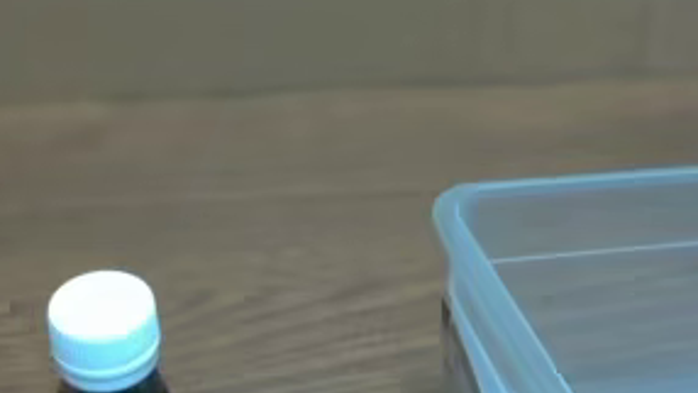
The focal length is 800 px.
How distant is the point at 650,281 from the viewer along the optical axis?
1.107ft

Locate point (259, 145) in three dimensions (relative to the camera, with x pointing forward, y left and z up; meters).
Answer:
(0.539, 0.062, 0.035)

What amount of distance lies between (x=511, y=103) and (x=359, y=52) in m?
0.12

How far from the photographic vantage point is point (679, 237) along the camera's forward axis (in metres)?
0.33

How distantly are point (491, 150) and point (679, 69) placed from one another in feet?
0.77

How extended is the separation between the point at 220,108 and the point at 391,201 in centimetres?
17.1

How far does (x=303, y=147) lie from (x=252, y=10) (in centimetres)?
12.2

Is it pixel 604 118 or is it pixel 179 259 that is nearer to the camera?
pixel 179 259

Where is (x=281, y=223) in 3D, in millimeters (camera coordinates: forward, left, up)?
(455, 40, -15)

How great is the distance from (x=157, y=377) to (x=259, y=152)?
0.32 m

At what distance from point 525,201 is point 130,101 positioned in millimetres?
377

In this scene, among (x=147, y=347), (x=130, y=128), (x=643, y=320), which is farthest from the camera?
(x=130, y=128)

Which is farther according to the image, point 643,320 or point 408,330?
point 408,330

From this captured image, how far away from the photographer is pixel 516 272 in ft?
1.03

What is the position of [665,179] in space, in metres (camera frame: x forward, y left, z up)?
(0.313, -0.116, 0.006)

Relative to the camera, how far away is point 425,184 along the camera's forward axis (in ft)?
1.65

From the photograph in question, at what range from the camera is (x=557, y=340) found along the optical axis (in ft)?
1.11

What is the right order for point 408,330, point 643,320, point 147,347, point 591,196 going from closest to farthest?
point 147,347 → point 591,196 → point 643,320 → point 408,330

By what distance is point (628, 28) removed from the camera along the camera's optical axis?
659 mm

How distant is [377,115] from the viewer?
1.925ft

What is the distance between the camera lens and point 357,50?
61.8 centimetres

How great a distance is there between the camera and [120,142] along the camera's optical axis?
1.735 ft
